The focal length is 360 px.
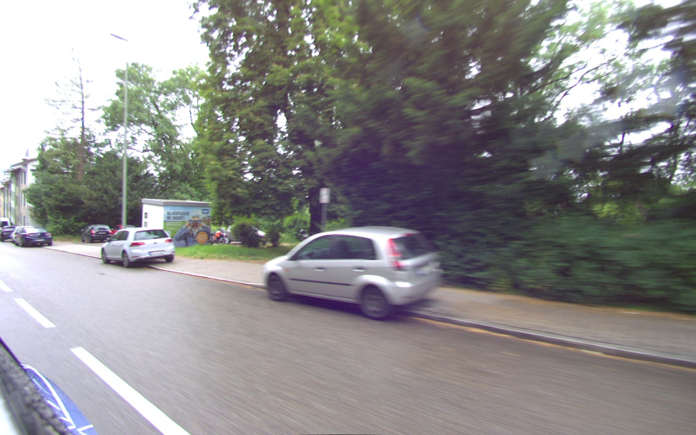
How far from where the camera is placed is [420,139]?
7546mm

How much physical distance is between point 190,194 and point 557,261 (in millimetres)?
40782

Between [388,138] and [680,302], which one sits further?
[388,138]

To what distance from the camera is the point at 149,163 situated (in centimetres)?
3753

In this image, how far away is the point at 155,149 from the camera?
3731 centimetres

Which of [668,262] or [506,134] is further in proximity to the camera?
[506,134]

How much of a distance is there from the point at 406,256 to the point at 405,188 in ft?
10.5

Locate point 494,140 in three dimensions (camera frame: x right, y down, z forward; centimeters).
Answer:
(311, -150, 738)

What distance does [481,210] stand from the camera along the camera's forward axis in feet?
25.3

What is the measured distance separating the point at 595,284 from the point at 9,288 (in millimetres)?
13231

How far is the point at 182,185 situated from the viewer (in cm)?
4305

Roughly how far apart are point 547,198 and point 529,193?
323 millimetres

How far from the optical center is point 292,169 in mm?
16608

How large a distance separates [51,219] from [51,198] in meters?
4.66

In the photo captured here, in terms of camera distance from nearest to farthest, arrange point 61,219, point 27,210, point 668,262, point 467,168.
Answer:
point 668,262 < point 467,168 < point 61,219 < point 27,210

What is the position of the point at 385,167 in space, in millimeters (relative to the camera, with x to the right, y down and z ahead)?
(1038, -1145, 8768)

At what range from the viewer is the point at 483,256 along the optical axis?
7760mm

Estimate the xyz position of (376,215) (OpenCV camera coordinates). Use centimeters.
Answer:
(87, -2, 936)

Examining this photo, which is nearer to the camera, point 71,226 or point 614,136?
point 614,136

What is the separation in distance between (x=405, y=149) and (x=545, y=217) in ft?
11.0

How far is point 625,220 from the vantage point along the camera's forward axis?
6.40 meters

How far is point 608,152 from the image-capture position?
22.1ft

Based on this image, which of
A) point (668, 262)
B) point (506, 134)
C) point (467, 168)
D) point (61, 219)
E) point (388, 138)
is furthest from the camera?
point (61, 219)
